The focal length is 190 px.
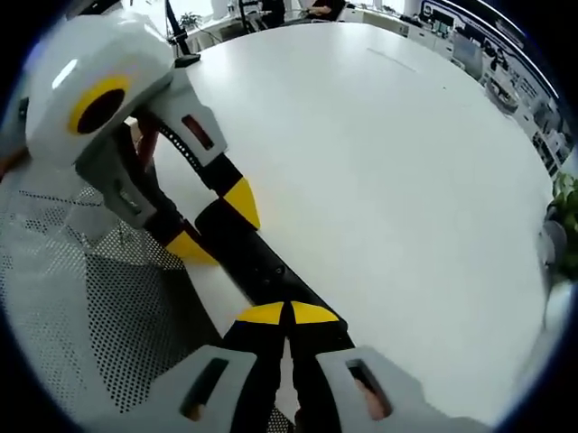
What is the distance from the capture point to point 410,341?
0.366ft

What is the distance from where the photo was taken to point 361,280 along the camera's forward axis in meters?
0.14

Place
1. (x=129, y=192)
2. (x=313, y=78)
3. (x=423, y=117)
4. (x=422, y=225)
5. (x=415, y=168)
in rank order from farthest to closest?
(x=313, y=78) → (x=423, y=117) → (x=415, y=168) → (x=422, y=225) → (x=129, y=192)

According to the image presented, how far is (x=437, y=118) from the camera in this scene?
210 millimetres

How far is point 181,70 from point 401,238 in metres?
0.20

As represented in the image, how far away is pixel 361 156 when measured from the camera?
185 millimetres

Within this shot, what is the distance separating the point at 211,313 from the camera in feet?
0.45

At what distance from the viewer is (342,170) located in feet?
0.59

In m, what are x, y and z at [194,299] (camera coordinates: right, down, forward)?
(-0.081, 0.073, 0.142)

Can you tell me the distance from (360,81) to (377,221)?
26.2cm

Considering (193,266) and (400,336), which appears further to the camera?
(193,266)

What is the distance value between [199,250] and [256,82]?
29.3 centimetres

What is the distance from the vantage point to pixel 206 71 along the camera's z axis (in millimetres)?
335

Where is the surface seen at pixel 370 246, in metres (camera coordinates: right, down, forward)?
(0.070, 0.025, 0.149)

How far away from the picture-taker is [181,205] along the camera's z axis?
0.593 feet

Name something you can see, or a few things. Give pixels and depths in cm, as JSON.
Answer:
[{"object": "remote", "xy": [262, 266], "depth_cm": 14.0}]

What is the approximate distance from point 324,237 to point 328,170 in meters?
0.07

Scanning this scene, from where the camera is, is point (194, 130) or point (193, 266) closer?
point (194, 130)
